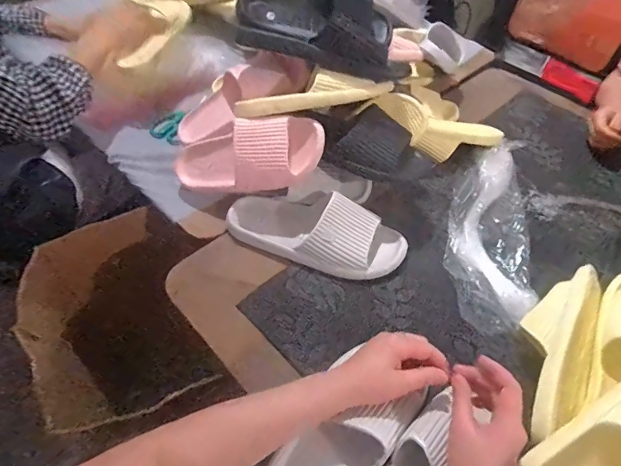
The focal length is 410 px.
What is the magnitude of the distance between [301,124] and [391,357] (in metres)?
0.356

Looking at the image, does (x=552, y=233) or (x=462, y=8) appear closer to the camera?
(x=552, y=233)

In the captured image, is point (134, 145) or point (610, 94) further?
point (610, 94)

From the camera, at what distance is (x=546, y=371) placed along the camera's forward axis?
1.615 feet

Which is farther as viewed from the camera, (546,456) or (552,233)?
(552,233)

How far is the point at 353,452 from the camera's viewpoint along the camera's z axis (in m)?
0.449

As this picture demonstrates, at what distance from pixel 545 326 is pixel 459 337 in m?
0.112

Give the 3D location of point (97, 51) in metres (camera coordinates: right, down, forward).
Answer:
(-0.386, -0.329, 0.758)

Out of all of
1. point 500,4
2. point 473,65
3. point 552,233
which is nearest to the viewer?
point 552,233

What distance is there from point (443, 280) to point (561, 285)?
16.2 cm

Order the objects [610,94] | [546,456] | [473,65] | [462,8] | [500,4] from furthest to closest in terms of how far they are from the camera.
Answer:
[500,4]
[462,8]
[473,65]
[610,94]
[546,456]

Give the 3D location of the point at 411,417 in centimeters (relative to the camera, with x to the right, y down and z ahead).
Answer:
(11.5, 20.8, 46.3)

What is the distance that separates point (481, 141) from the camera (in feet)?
2.540

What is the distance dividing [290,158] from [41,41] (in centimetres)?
80.8

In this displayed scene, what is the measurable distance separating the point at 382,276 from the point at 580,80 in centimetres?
187.9

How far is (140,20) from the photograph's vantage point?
81.5cm

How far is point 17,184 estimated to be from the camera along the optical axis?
80.4cm

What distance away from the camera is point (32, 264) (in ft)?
2.161

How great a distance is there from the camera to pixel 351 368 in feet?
1.524

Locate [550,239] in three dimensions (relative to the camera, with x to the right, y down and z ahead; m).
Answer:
(0.413, 0.012, 0.700)

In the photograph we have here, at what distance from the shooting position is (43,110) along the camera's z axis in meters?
0.635

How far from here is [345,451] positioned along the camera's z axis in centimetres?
45.2

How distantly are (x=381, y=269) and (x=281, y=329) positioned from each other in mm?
177
